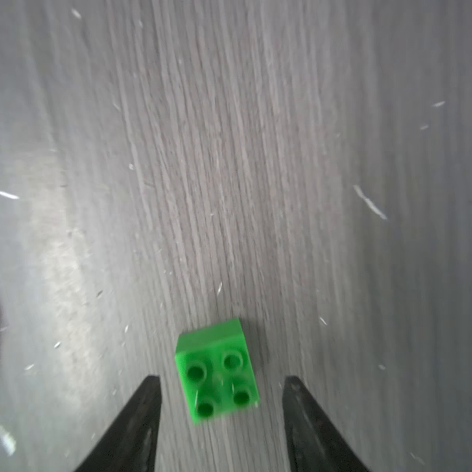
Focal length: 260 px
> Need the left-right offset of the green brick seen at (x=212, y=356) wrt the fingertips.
0.9 centimeters left
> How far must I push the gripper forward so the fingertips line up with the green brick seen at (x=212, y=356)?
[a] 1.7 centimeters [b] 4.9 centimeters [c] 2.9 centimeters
[a] 1.7 centimeters
